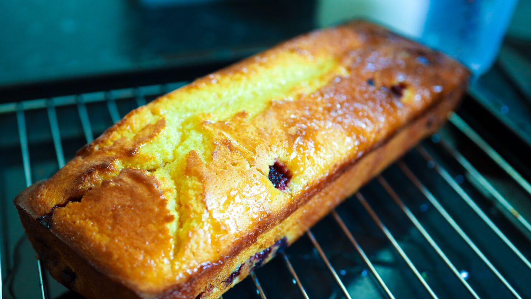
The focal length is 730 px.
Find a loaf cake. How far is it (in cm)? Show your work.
Position in the image: (232, 169)
Edges: (51, 270), (444, 55)
Size in the image = sqrt((444 - 51)^2 + (270 - 55)^2) = 448 px
Real size ≈ 22.0 cm
Distance from the camera = focal length * real size / size in the image = 730 * 22.0 / 448 = 35.8 cm
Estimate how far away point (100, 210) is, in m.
0.330
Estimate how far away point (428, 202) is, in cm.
42.8
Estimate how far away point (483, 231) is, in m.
0.409
